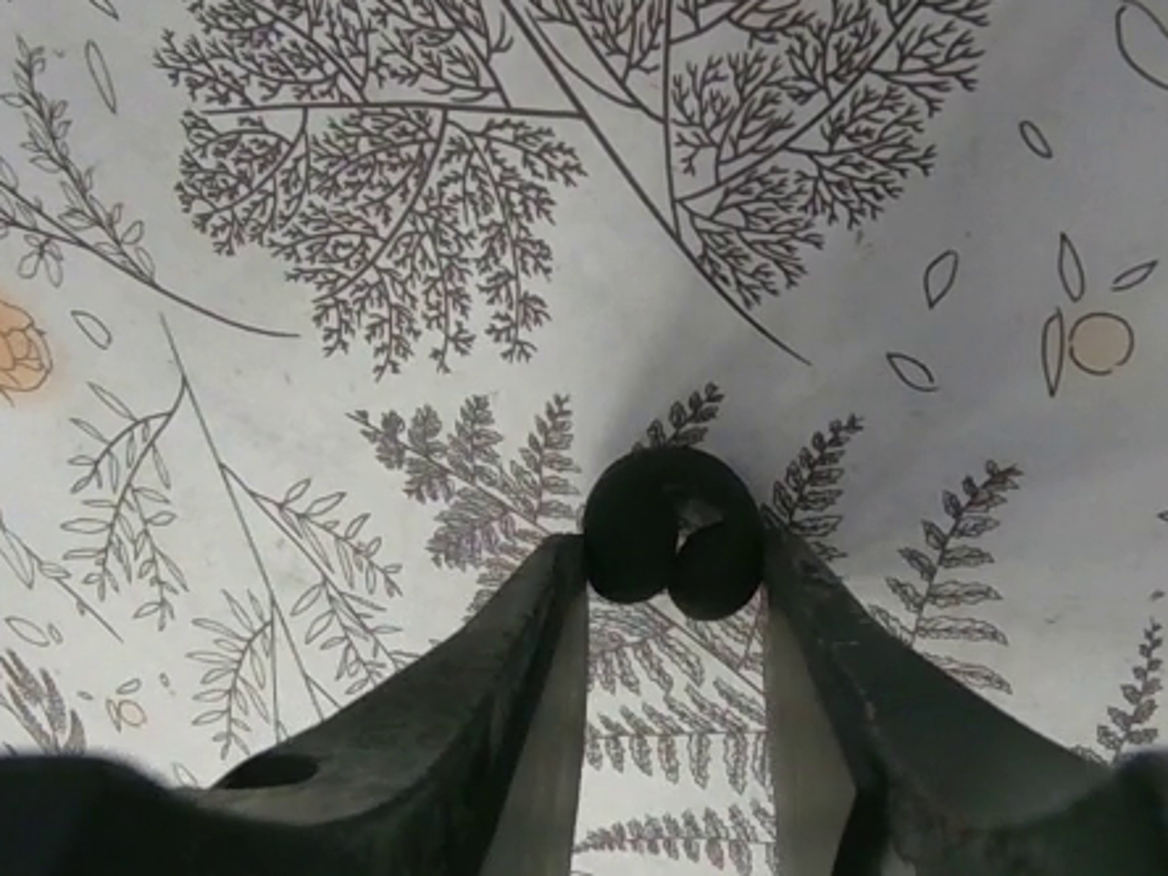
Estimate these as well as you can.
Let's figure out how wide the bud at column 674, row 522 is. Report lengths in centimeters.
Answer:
2.3 centimeters.
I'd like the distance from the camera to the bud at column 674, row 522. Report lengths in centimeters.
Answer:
14.6 centimeters.
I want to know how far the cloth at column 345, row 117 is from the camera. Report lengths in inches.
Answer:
5.6 inches.
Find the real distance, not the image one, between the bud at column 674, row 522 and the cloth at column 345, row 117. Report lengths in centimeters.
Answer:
6.6 centimeters.
